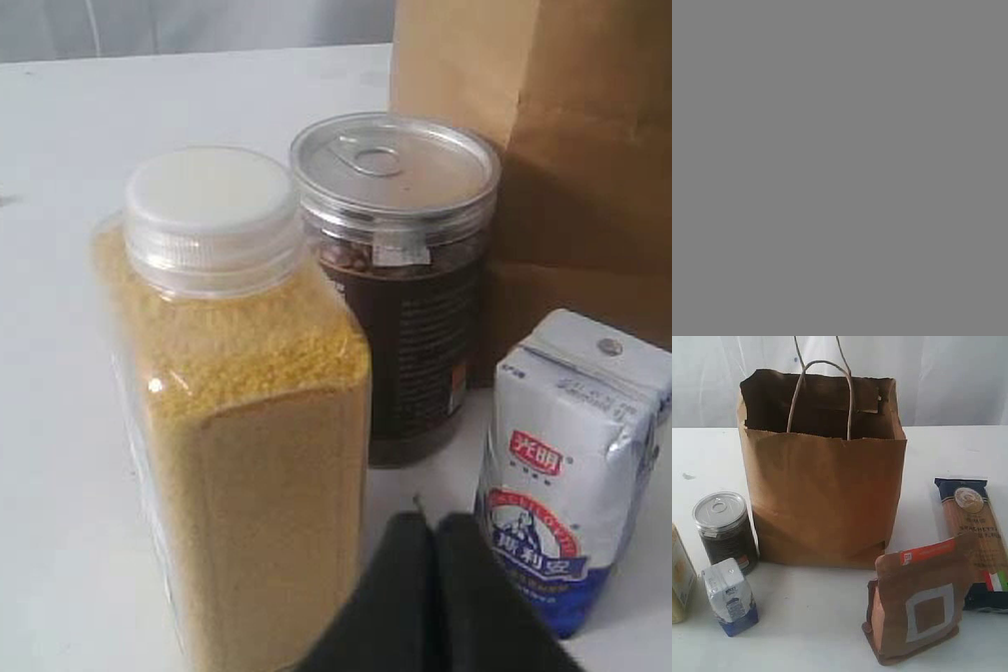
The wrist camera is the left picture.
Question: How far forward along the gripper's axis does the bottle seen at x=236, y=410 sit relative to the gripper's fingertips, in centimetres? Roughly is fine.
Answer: Approx. 6 centimetres.

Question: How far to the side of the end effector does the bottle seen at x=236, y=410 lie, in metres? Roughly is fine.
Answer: Left: 0.04 metres.

